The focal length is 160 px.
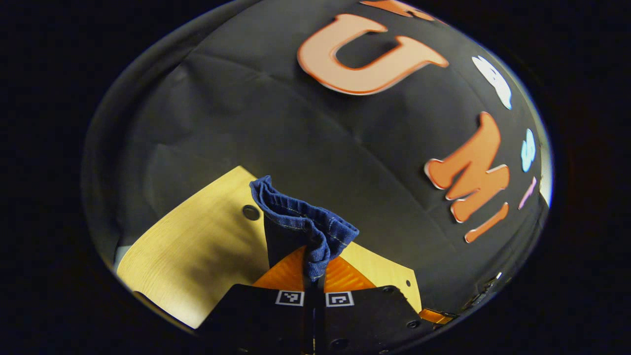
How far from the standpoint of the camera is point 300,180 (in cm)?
51.1

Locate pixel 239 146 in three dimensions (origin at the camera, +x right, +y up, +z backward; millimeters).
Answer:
(-244, 127, -461)

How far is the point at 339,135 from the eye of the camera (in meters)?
0.396

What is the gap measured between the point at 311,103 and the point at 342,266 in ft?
1.357

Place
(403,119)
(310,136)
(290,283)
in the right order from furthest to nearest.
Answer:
(310,136), (403,119), (290,283)

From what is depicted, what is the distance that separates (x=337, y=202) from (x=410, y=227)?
10.84 inches

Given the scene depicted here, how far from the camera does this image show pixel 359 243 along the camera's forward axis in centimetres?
58.0

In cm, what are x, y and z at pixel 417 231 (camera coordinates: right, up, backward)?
(35.4, -20.2, -43.5)

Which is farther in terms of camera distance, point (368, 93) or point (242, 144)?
point (242, 144)

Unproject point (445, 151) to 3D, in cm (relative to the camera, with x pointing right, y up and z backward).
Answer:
(32.5, 8.3, -28.5)

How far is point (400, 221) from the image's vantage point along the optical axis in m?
0.447

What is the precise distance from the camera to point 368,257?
0.548m

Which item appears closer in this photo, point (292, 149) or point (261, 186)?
point (261, 186)

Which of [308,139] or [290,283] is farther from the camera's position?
[308,139]

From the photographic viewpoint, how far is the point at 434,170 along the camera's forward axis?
32.4 centimetres

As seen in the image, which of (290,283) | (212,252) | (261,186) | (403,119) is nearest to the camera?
(290,283)

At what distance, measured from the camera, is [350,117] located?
0.361m

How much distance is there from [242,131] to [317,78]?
11.22 inches

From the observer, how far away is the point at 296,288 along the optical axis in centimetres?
7.4

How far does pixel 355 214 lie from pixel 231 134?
50.5 centimetres

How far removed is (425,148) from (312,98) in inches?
12.74

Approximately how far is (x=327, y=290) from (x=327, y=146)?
1.306 ft

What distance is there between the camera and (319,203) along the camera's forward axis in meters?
0.543
